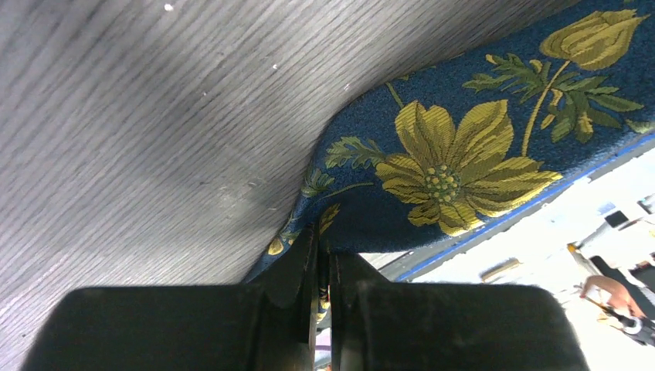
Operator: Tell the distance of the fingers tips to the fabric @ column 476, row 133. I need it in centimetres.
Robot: 7.9 cm
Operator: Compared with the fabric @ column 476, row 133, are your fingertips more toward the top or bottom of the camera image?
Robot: bottom
